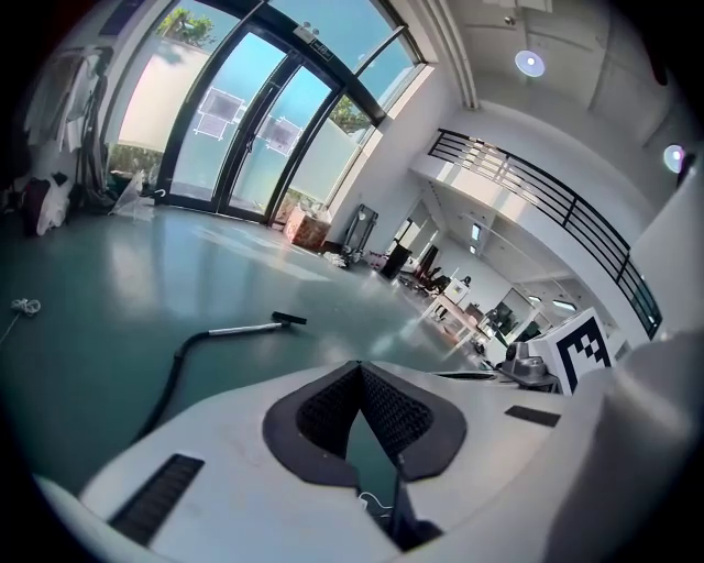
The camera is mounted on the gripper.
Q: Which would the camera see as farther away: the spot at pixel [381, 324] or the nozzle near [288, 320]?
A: The spot at pixel [381, 324]
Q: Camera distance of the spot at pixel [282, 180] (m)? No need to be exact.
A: 2.50 m
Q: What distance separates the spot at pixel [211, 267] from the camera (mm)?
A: 1302 mm
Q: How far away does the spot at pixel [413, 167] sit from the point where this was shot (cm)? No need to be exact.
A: 364 cm
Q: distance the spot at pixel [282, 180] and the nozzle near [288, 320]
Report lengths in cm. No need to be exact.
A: 254 cm
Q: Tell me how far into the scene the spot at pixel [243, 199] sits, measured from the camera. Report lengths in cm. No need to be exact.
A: 231 cm
